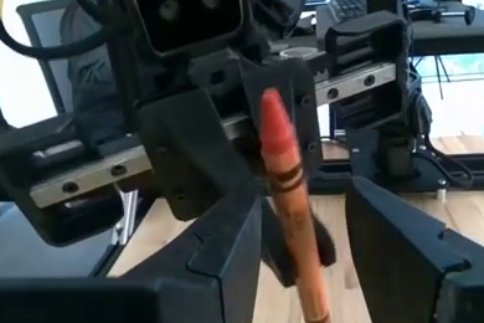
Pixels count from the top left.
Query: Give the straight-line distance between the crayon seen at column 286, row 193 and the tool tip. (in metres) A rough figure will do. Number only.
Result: 0.01
